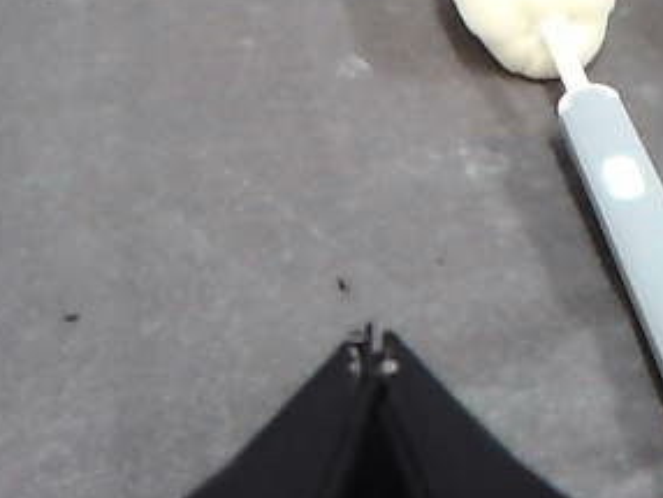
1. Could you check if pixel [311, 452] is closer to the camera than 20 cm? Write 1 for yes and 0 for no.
1
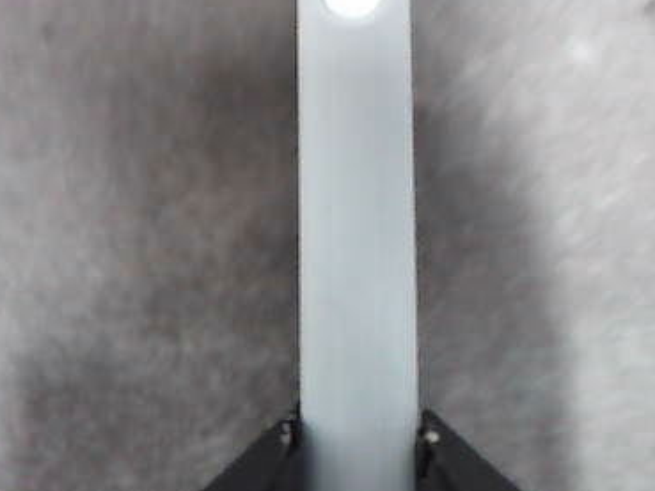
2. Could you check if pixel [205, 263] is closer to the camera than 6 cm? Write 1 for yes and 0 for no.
0
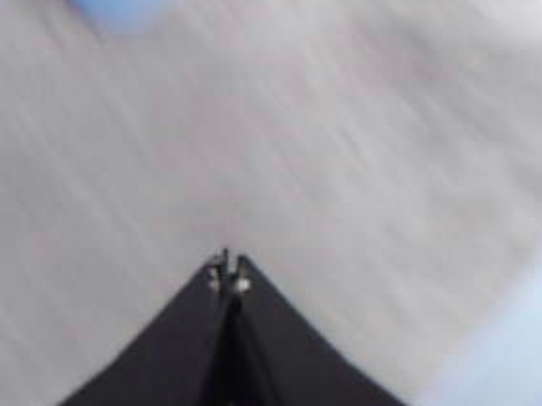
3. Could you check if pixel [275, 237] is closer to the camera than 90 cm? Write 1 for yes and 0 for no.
1
